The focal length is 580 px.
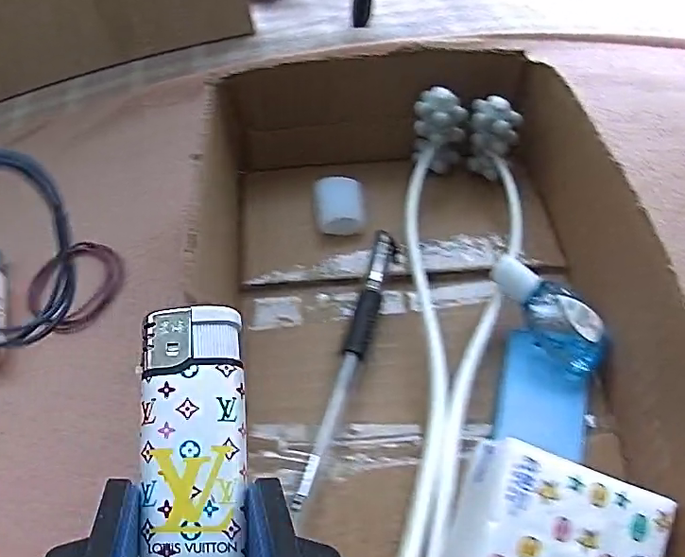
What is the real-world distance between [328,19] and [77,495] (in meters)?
0.380

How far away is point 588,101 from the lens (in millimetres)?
350

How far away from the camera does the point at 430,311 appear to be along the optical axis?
231 mm

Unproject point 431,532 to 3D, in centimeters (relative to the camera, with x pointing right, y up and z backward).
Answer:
(3.3, -8.1, -17.8)

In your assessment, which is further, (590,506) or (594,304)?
(594,304)

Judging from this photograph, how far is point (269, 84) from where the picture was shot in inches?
10.71

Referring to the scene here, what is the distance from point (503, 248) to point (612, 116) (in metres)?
0.156

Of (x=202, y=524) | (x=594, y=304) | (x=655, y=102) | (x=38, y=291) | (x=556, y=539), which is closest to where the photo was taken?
(x=202, y=524)

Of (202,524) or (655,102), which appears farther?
(655,102)

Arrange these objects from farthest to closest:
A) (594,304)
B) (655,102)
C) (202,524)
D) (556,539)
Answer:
(655,102)
(594,304)
(556,539)
(202,524)

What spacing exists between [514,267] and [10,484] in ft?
0.753

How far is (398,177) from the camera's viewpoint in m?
0.299

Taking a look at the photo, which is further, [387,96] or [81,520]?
[387,96]

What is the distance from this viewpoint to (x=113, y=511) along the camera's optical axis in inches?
3.72

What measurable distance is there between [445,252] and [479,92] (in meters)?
0.086

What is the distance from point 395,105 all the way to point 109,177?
0.171 meters

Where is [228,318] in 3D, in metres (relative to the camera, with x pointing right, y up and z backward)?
(-0.026, -0.009, -0.131)

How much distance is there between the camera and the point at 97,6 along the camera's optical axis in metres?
0.374

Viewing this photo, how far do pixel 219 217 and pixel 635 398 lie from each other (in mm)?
183

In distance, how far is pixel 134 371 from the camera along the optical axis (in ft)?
0.793

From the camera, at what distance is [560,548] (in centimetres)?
14.8

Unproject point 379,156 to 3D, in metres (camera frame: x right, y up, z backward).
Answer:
(0.021, 0.064, -0.306)

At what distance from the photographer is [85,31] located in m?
0.384
